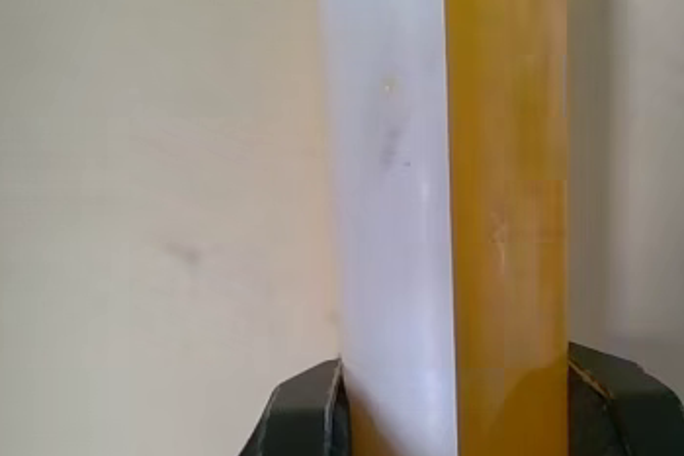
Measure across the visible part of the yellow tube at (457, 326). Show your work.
Real size: about 2.3 cm
Endpoints: (340, 330), (563, 324)
Apparent size = sqrt((563 - 340)^2 + (330 - 324)^2) = 223 px
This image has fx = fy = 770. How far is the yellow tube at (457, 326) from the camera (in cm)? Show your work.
Depth = focal length * real size / apparent size = 770 * 2.3 / 223 = 7.9 cm
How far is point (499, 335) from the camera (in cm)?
7.7
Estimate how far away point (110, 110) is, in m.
0.10
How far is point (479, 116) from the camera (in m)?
0.07
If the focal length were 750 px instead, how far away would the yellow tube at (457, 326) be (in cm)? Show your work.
Depth = focal length * real size / apparent size = 750 * 2.3 / 223 = 7.7 cm
